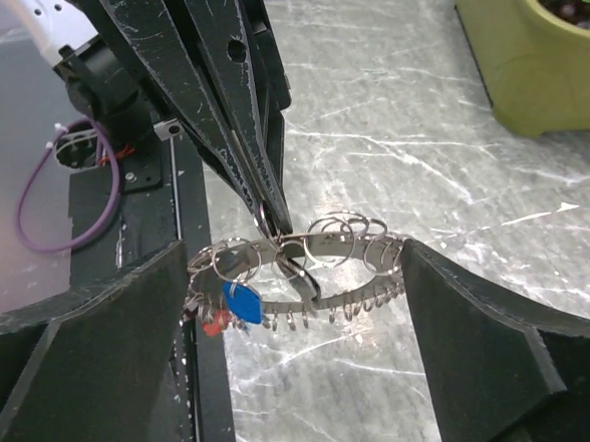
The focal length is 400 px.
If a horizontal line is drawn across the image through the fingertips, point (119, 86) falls above it.
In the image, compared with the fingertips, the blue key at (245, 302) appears lower.
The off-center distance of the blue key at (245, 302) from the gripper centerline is 0.025 m to the left.
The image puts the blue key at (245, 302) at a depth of 0.194 m.
